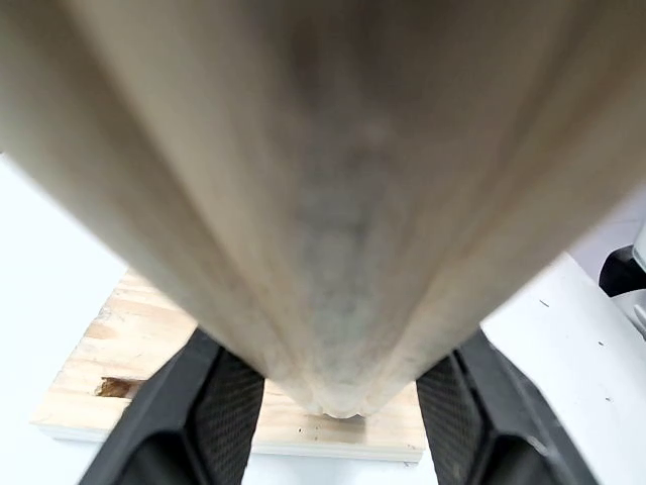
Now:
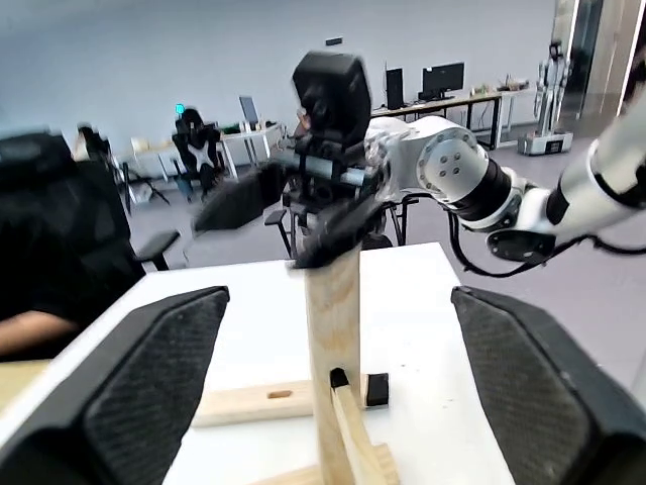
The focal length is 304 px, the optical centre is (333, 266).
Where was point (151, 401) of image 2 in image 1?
on the gripper
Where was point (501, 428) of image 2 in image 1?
on the gripper
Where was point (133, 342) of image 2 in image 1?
on the gripper
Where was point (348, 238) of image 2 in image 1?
moved
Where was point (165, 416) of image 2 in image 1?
on the gripper
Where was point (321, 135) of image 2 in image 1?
moved
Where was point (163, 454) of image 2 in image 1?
on the gripper
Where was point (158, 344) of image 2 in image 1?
on the gripper
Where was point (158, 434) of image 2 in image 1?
on the gripper
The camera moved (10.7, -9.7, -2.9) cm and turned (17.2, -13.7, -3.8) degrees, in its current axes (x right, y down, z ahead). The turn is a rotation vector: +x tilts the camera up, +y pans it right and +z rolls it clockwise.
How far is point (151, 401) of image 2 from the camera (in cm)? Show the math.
In image 1: it moves with the camera, so can't triangulate
Depth by eye ~ 6.1 cm
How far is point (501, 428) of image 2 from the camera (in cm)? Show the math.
In image 1: it moves with the camera, so can't triangulate
Depth by eye ~ 7.0 cm
